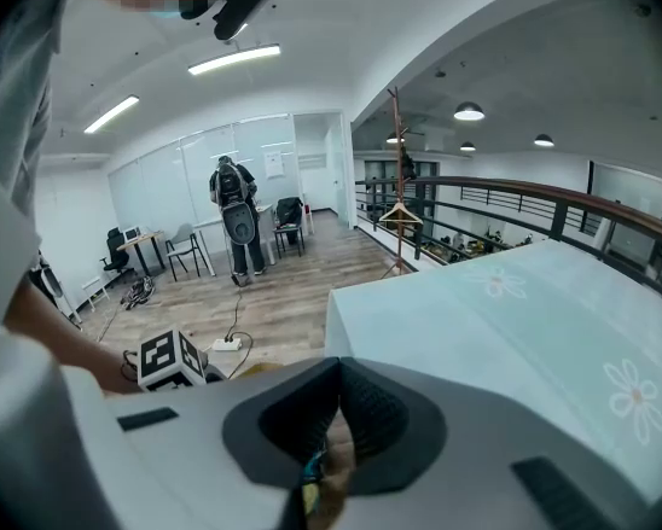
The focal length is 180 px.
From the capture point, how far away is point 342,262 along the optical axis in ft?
7.82

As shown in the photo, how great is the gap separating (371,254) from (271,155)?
251.6cm

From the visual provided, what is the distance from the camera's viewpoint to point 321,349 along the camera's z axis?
3.806ft

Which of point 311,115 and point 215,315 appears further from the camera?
point 311,115

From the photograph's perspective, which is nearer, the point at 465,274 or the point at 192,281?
the point at 465,274

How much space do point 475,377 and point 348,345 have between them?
175 millimetres

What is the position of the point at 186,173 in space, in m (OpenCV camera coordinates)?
(-2.666, -1.686, 2.685)

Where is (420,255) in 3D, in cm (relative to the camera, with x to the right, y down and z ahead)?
(106.0, -11.7, 201.2)

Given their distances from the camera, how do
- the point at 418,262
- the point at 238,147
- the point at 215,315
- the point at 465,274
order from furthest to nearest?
the point at 238,147
the point at 418,262
the point at 215,315
the point at 465,274

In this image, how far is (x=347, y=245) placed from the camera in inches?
115.51

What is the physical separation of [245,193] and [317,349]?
1.67 meters

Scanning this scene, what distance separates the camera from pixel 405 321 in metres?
0.27

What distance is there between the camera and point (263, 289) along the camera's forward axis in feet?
6.42

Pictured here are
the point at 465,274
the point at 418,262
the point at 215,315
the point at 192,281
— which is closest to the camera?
the point at 465,274

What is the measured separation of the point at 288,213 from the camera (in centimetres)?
264.3

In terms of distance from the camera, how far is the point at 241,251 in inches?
81.72

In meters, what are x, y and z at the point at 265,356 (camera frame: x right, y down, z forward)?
(-0.457, 0.629, 1.144)

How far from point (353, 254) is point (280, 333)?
1.61 metres

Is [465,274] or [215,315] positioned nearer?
[465,274]

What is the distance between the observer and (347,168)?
3308 millimetres

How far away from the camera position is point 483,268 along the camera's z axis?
1.228ft

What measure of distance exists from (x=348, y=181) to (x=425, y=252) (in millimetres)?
2318

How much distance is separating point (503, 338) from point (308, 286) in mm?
1794
